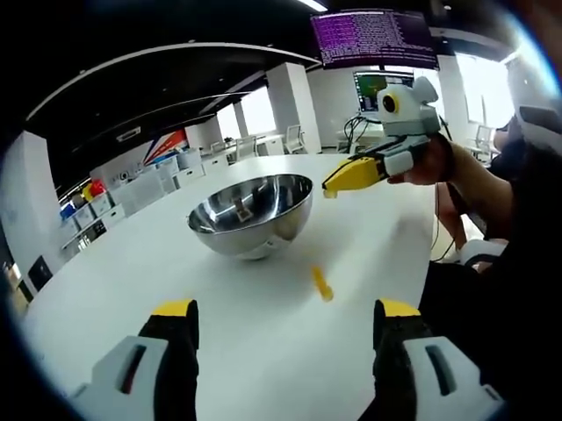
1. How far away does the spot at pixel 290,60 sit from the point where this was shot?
331.2 cm
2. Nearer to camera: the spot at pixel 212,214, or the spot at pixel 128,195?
The spot at pixel 212,214
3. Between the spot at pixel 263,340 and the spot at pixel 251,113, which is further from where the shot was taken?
The spot at pixel 251,113
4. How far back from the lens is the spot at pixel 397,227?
27.6 cm
